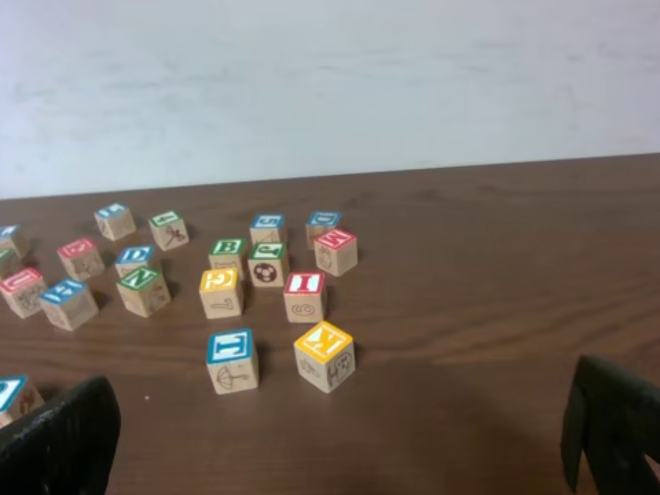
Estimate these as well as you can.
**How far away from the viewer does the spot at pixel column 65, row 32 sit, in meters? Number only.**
0.535

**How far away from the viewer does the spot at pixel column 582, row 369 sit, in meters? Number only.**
0.090

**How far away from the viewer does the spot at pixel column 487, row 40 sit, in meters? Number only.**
0.526

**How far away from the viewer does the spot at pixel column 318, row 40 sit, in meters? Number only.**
0.532

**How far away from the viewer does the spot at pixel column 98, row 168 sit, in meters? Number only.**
0.626

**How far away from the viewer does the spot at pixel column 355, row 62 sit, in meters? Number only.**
0.545

